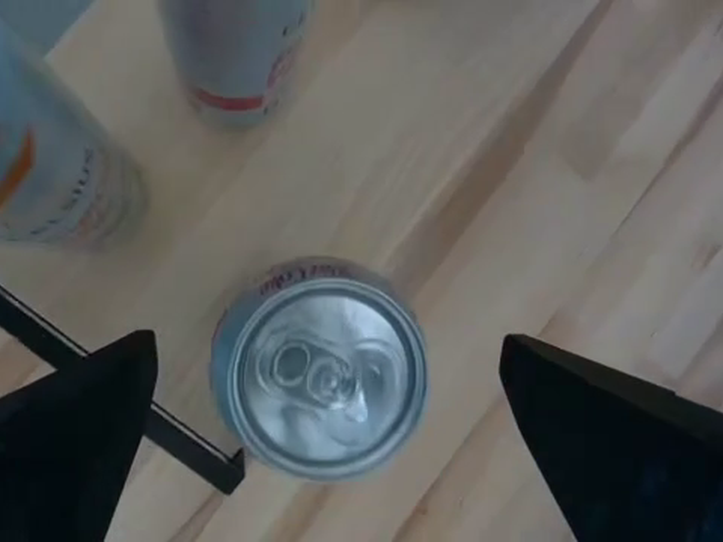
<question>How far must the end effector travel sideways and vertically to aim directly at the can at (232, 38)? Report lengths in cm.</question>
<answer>Slide 3.1 cm left and 7.3 cm up.</answer>
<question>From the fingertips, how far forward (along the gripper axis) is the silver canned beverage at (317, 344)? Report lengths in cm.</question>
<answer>It's 1.8 cm.</answer>
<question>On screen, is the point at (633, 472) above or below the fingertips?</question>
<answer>In the picture, the point at (633, 472) is below the fingertips.</answer>
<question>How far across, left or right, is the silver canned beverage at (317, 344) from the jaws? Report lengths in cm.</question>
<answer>0.5 cm left.</answer>
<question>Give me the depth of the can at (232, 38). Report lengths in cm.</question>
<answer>About 14.9 cm from the camera.</answer>
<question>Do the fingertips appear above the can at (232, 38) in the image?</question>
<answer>No.</answer>
